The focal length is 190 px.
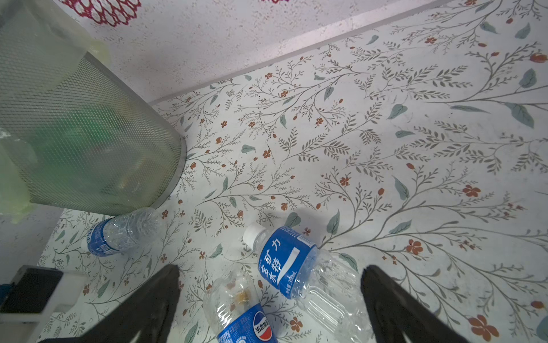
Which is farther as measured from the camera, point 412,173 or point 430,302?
point 412,173

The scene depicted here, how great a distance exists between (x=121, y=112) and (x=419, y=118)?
0.46 metres

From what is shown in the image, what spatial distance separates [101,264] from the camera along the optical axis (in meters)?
0.40

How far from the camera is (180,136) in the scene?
0.45 metres

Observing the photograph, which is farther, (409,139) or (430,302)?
(409,139)

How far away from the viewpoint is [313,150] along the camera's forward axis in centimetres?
32.4

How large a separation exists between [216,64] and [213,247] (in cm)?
44.5

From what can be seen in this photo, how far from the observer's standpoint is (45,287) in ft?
0.54

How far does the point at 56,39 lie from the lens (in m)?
0.23

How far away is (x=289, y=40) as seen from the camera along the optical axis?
0.47 metres

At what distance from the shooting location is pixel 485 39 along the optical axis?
0.960 ft

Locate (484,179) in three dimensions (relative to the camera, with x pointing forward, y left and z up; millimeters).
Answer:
(224, -250, -13)

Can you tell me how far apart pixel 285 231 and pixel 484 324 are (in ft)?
0.67

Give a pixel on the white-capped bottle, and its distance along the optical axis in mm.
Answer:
[287,261], 207 mm

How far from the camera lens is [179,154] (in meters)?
0.41

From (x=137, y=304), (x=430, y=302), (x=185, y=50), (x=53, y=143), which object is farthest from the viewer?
(x=185, y=50)

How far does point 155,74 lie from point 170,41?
12.2cm

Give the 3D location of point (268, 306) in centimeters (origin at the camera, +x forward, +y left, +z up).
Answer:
(25.4, 0.4, -17.1)

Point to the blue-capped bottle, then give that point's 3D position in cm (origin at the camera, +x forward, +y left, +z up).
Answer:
(237, 314), at (22.4, 4.0, -16.0)
